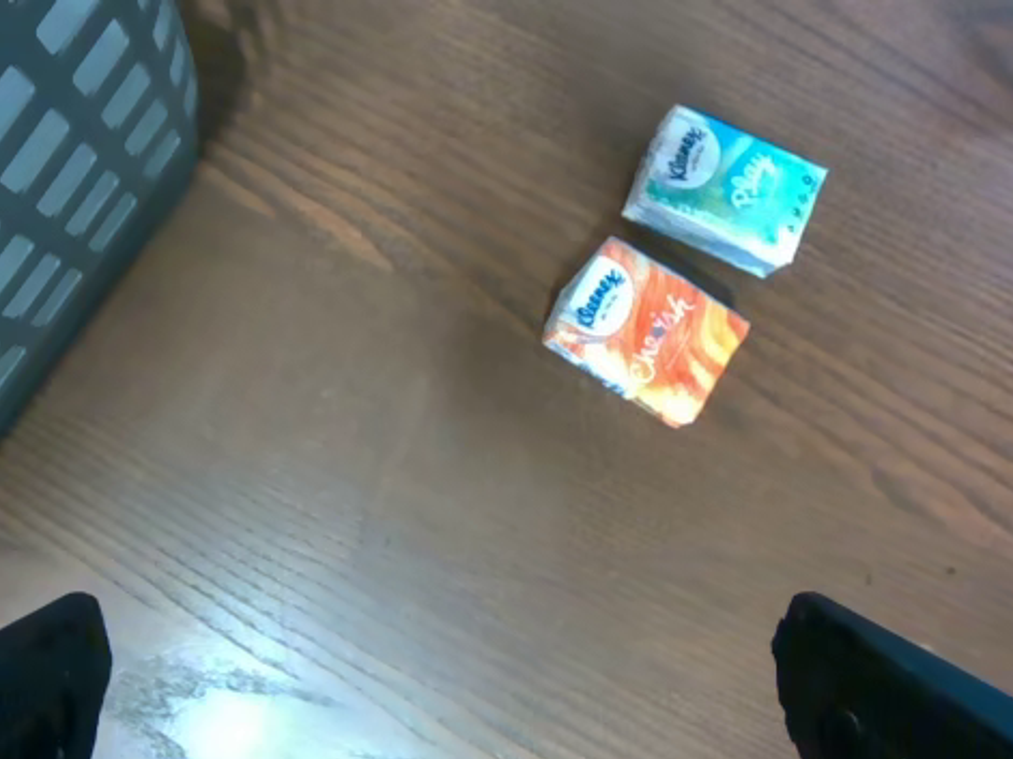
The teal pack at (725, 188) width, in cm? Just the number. 5.3
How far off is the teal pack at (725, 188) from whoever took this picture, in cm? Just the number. 30.6
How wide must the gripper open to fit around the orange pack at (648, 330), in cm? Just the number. 7.6
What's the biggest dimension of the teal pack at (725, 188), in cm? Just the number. 7.7
